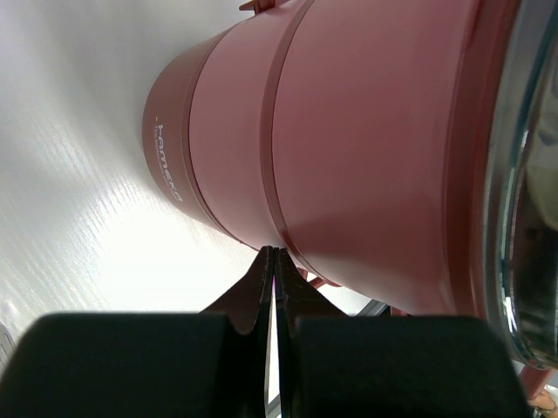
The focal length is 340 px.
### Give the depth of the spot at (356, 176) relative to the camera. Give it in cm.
9.4

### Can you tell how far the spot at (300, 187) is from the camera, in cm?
11.3

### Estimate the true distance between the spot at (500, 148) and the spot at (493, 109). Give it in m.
0.008

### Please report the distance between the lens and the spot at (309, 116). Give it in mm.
103

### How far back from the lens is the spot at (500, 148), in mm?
66

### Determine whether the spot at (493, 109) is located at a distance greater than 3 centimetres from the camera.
Yes

